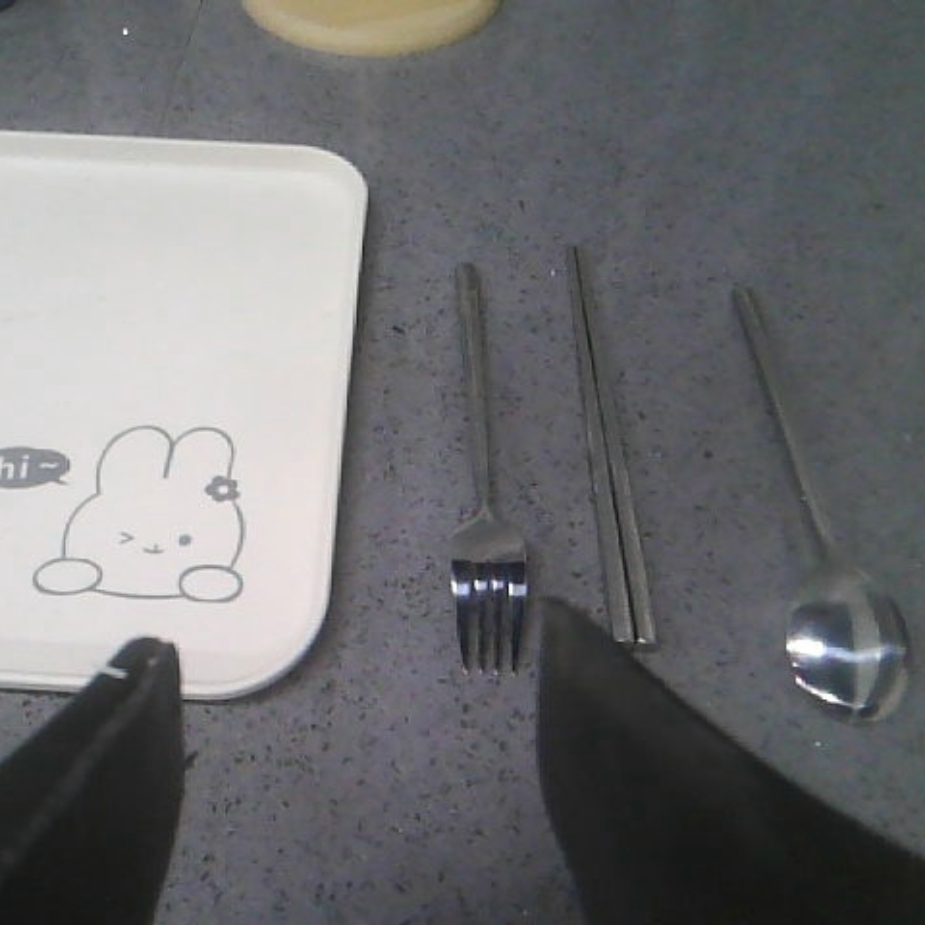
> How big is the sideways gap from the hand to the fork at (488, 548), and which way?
To line the gripper up with the fork at (488, 548), it needs to move 1.7 in to the right.
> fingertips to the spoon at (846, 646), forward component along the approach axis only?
Counting only the direction the gripper points, the spoon at (846, 646) is ahead of the jaw tips by 6.0 in.
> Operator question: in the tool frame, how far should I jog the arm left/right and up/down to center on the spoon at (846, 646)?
The in-plane displacement from the gripper axis to the spoon at (846, 646) amounts to 5.8 in to the right and 3.5 in down.
